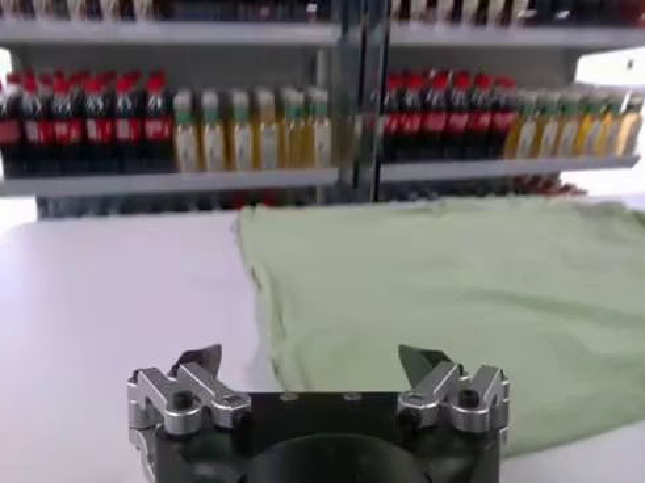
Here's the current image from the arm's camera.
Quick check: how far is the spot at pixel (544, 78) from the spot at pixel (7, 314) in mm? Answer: Roughly 1366 mm
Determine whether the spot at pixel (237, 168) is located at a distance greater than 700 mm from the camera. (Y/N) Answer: Y
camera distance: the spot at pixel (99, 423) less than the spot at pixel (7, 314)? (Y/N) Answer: Y
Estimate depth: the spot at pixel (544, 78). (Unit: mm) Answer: Roughly 1248 mm
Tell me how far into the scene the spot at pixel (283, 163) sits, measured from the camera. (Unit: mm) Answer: Roughly 993 mm
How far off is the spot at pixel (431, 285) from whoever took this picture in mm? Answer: Roughly 418 mm
